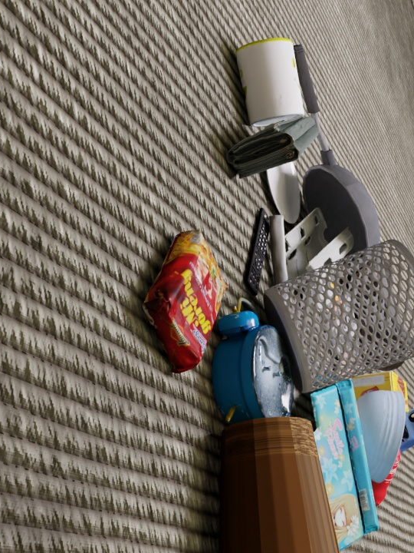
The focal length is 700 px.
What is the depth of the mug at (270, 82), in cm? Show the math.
Endpoints: (261, 39), (278, 121)
Actual size ≈ 11.9 cm
Size in the image = √((278 - 261)² + (121 - 39)²) = 84 px
Depth = focal length × actual size / size in the image = 700 × 11.9 / 84 = 99.2 cm
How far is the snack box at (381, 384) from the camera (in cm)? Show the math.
Endpoints: (351, 379), (408, 393)
Actual size ≈ 10.7 cm
Size in the image = √((408 - 351)² + (393 - 379)²) = 59 px
Depth = focal length × actual size / size in the image = 700 × 10.7 / 59 = 126.9 cm
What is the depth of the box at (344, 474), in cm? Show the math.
Endpoints: (328, 386), (359, 538)
Actual size ≈ 22.3 cm
Size in the image = √((359 - 328)² + (538 - 386)²) = 155 px
Depth = focal length × actual size / size in the image = 700 × 22.3 / 155 = 100.7 cm
